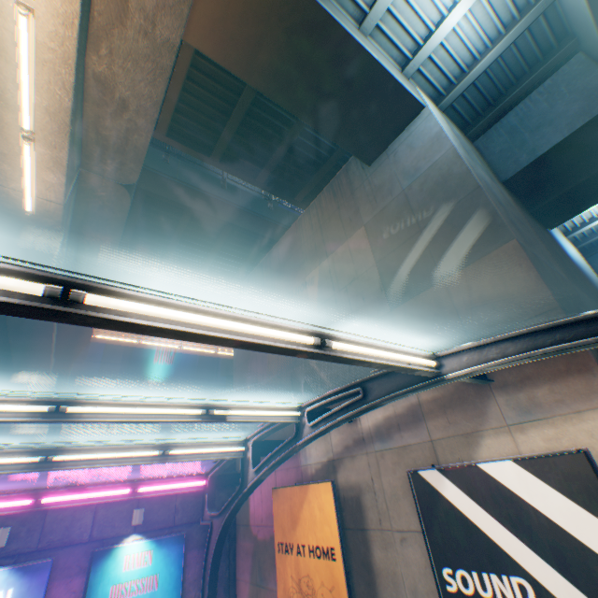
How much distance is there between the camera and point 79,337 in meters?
15.1

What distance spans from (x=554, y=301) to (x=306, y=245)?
800 centimetres

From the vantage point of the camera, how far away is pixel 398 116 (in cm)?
828

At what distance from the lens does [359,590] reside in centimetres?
657

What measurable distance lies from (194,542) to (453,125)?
650 inches

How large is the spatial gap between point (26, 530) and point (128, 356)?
51744mm

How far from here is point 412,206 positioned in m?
7.76

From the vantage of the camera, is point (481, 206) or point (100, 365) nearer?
point (481, 206)

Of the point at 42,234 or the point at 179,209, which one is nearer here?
the point at 42,234

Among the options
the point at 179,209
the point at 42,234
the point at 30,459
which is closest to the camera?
the point at 30,459

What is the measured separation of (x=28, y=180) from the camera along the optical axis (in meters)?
6.99

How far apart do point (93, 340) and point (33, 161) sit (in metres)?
13.3

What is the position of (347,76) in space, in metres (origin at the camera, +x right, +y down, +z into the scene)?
(1.18, -5.45, 7.31)

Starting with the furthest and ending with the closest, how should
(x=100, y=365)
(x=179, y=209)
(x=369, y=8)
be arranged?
(x=100, y=365)
(x=179, y=209)
(x=369, y=8)

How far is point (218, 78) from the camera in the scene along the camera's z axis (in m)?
8.48

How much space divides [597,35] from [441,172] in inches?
195

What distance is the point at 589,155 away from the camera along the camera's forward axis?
29.9 feet

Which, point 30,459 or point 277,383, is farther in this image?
point 277,383

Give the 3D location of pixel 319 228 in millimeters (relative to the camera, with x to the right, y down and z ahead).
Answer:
(749, -2628, 11141)

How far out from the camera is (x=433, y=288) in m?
6.76

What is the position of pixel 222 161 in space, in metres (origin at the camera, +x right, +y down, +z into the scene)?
(-2.71, -4.91, 10.65)

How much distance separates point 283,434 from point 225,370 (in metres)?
15.4

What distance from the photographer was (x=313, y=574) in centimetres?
661
